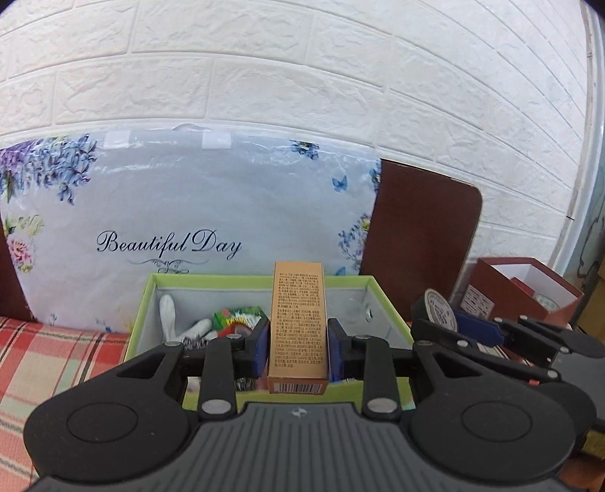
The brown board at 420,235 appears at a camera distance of 0.366 m.
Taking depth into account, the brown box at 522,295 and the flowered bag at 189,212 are 0.489 m apart.
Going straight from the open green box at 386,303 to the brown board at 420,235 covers 0.117 m.
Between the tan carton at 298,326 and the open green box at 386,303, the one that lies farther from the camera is the open green box.
